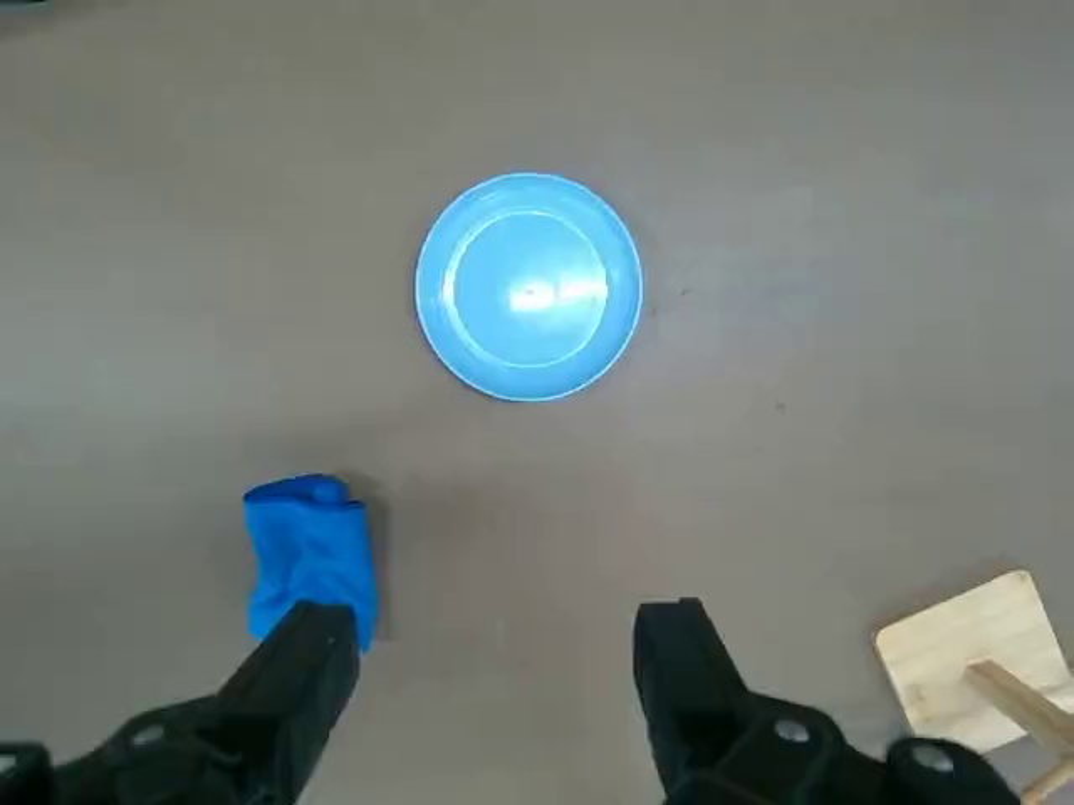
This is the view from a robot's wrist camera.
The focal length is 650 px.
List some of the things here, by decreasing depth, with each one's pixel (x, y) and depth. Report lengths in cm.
1. wooden stand: [984, 668]; 62.3 cm
2. blue plate: [529, 287]; 58.2 cm
3. blue cloth: [311, 542]; 57.7 cm

